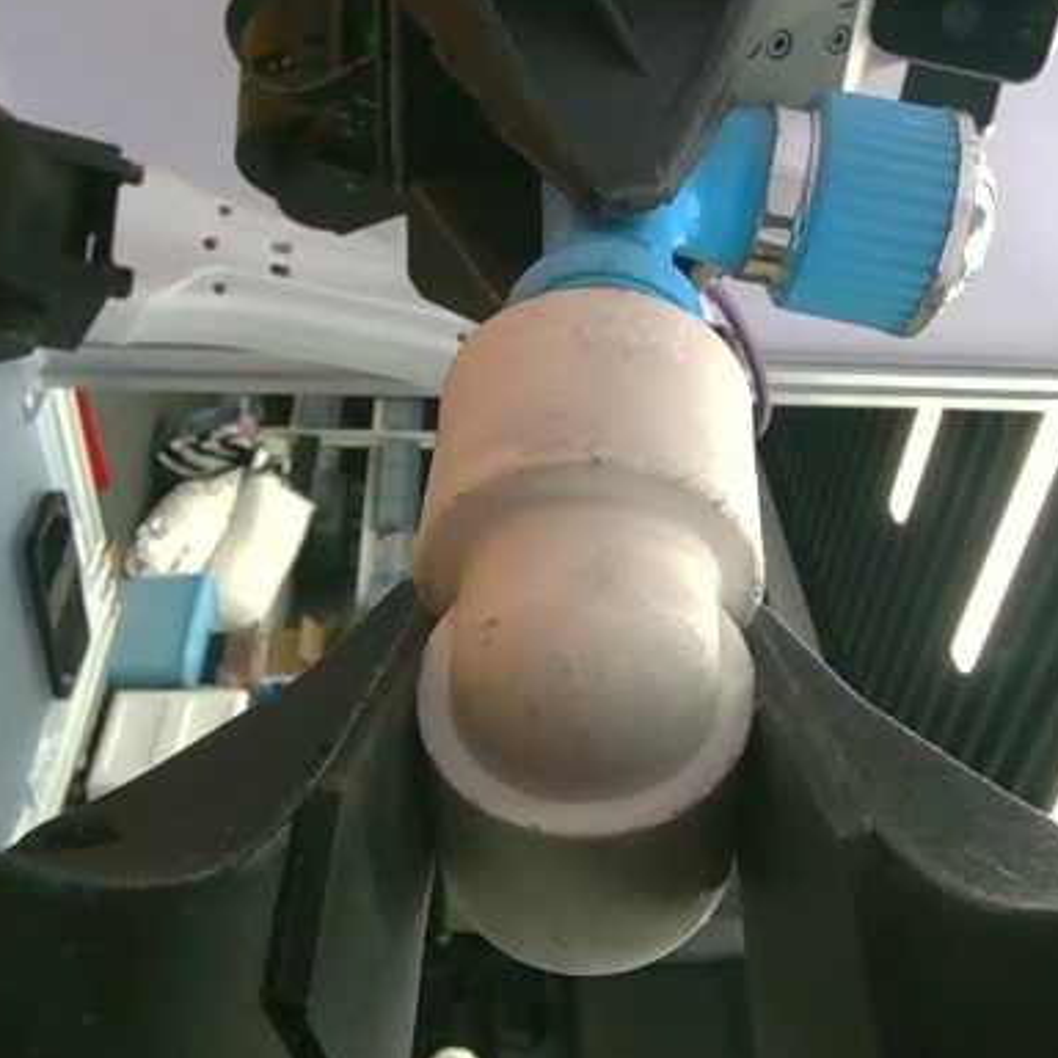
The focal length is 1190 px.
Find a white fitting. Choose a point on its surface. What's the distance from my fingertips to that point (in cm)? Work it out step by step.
Where the fingertips would meet: at (583, 612), depth ~ 14.9 cm
White fitting: at (588, 563), depth ~ 10.9 cm
Forward = object depth - fingertip depth = 10.9 - 14.9 = -4.0 cm
Right of the fingertips ~ 0.1 cm
Down from the fingertips ~ -0.9 cm
Straight-line distance = sqrt(forward**2 + right**2 + down**2) = sqrt((-4.0)**2 + 0.1**2 + (-0.9)**2) = 4.1 cm
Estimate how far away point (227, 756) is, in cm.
9.0
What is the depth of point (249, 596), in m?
4.150
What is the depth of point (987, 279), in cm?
88.2
